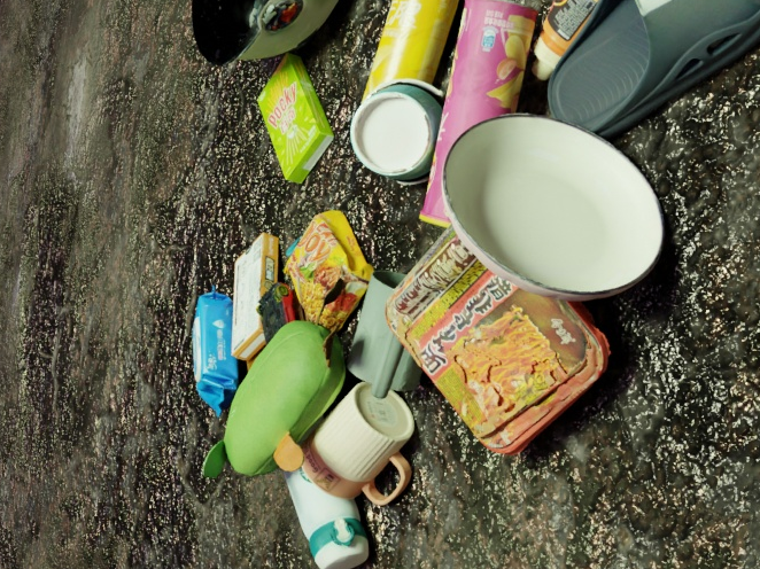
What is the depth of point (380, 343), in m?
1.02
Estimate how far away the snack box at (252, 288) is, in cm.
134.2
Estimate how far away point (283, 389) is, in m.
1.08
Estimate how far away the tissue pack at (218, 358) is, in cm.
138.3
